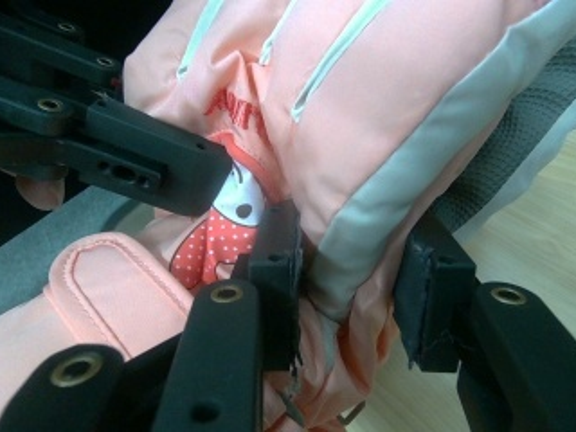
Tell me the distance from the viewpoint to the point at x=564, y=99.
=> About 8.8 cm.
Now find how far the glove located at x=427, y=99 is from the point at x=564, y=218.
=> About 30.0 cm.
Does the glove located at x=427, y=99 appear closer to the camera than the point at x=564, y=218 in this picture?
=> Yes.
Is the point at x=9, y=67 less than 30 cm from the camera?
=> Yes.
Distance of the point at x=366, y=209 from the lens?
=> About 7.4 cm.
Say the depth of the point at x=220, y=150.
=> About 9.7 cm.
